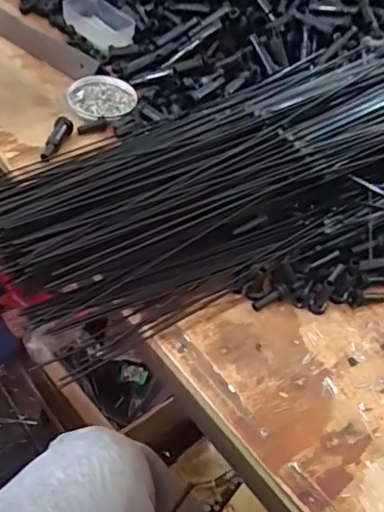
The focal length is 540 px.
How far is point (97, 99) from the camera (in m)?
0.73
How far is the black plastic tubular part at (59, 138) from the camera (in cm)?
66.7
